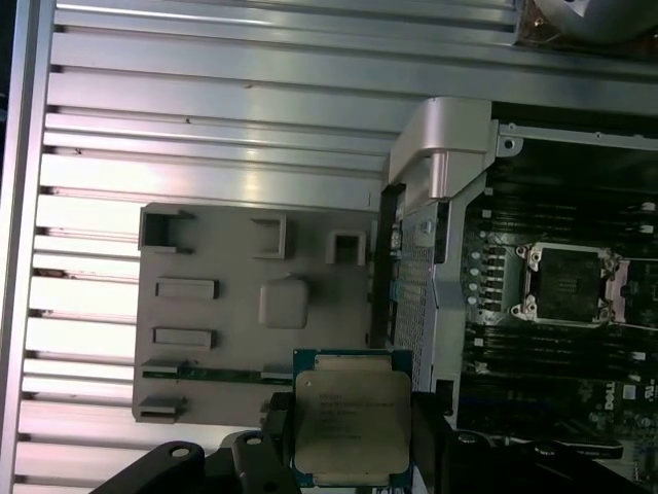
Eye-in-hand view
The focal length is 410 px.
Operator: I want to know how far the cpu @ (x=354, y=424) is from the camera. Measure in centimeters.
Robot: 14.9 centimeters
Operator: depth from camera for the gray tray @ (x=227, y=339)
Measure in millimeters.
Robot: 384 millimeters
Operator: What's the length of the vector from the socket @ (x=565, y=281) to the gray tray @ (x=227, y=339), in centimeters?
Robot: 32.2 centimeters
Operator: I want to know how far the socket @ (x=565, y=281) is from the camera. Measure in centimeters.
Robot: 37.8 centimeters
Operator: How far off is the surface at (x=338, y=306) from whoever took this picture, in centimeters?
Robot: 38.8 centimeters
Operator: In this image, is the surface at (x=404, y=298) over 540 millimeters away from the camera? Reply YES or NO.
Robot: NO
